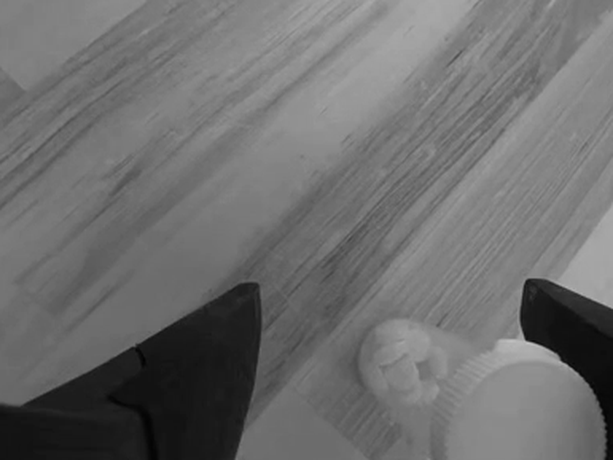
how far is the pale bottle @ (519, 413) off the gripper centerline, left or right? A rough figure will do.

13 mm to the right

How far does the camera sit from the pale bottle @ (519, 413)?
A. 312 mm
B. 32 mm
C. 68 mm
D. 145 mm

C

